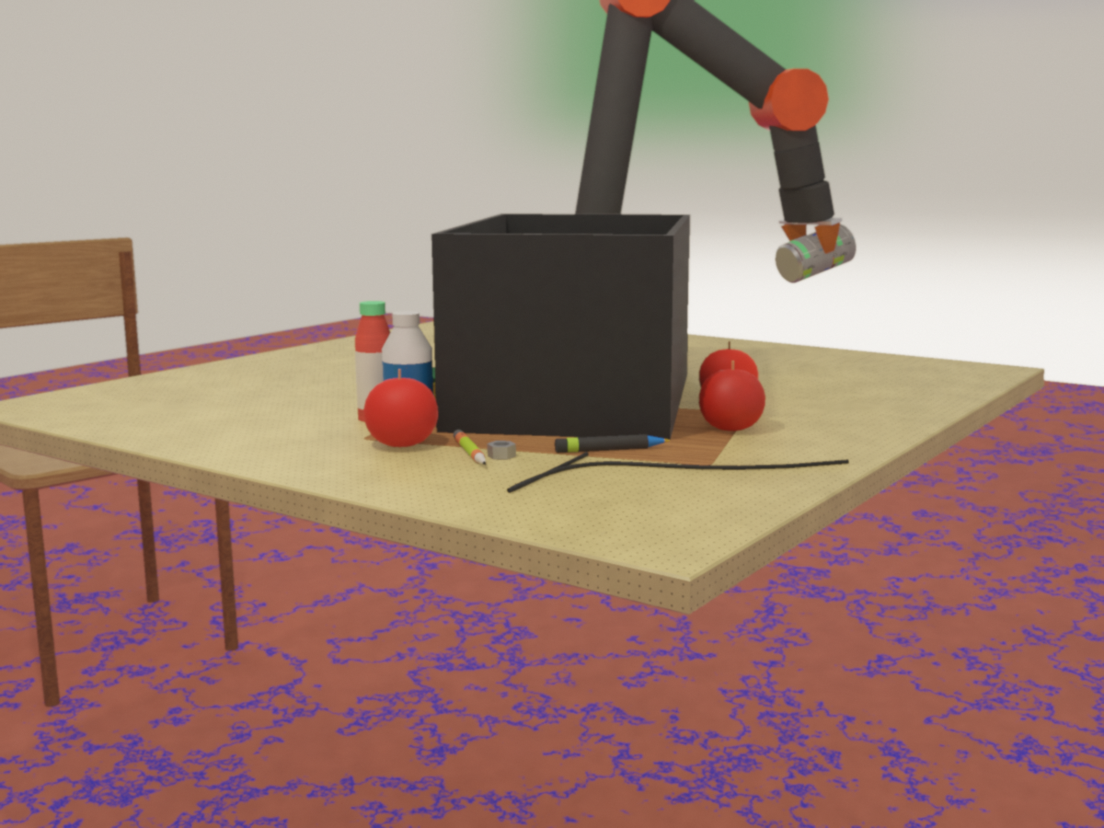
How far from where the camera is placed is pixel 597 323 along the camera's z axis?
1290 mm

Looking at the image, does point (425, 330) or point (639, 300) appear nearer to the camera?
point (639, 300)

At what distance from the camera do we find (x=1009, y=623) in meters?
2.688

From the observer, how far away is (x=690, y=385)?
1598 millimetres

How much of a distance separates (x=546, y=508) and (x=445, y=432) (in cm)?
30.6

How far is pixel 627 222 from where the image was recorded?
1.630 metres

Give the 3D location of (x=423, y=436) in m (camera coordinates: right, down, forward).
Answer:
(-0.135, 0.024, 1.266)

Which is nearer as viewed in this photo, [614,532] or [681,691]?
[614,532]

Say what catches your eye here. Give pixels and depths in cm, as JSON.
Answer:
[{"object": "can", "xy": [812, 256], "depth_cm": 190.5}]

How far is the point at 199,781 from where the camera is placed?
2038 millimetres

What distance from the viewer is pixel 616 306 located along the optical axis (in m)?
1.283

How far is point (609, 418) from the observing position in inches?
51.59

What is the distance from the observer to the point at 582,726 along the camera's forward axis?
87.56 inches

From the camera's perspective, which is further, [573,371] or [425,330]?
[425,330]

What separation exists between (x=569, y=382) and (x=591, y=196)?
602 mm

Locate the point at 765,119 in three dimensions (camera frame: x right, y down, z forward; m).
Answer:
(0.332, -0.458, 1.874)

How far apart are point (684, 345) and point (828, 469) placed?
0.424m

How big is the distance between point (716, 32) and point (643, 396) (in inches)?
29.98
